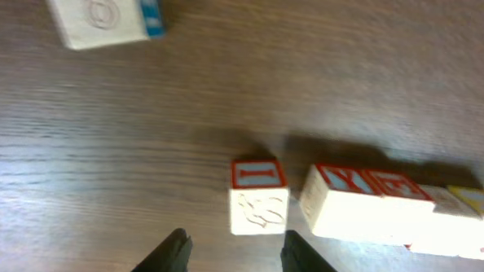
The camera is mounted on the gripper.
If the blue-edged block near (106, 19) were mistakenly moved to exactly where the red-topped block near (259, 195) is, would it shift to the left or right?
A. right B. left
A. right
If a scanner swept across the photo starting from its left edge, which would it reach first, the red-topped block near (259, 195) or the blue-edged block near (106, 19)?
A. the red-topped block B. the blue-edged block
B. the blue-edged block
